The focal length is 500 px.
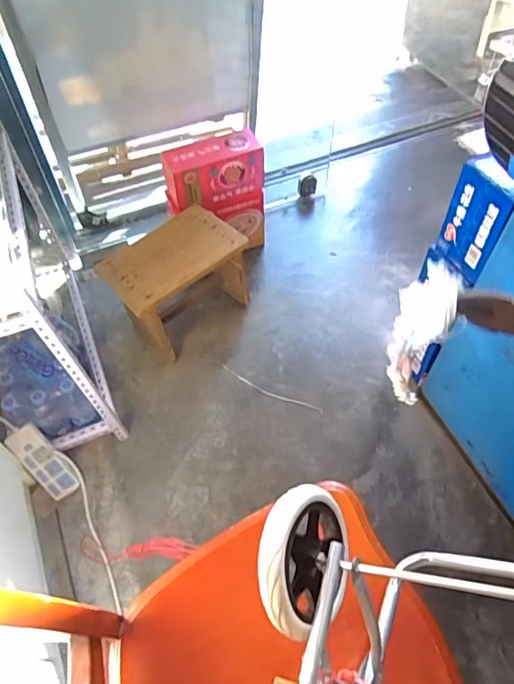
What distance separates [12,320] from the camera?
83.5 centimetres

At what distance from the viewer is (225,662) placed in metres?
0.638

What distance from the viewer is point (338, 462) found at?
1.233 meters

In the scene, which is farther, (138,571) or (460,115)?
(460,115)

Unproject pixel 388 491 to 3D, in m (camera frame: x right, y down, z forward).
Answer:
(0.311, 0.356, 1.185)

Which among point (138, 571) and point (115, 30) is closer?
point (138, 571)

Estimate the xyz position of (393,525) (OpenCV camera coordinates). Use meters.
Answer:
(0.308, 0.416, 1.130)

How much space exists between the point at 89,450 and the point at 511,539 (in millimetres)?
1004

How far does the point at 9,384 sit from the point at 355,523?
0.840 m

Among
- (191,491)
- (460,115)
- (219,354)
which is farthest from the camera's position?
(460,115)

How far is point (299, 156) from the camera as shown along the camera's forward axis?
200.4 centimetres

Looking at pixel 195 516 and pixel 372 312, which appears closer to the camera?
pixel 195 516

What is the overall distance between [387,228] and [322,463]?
863mm

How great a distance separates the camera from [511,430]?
1009 millimetres

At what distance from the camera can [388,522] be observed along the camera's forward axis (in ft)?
3.730

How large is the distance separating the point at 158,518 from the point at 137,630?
1.645 feet

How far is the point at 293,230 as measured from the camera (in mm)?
1701

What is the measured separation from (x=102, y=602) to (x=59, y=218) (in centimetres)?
104.1

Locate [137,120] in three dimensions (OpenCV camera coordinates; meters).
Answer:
(-0.354, -0.655, 1.476)

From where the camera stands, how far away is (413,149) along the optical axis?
1.861m

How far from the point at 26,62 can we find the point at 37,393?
833 millimetres

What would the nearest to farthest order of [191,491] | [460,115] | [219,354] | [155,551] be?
[155,551], [191,491], [219,354], [460,115]

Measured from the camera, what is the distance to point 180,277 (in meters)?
1.213
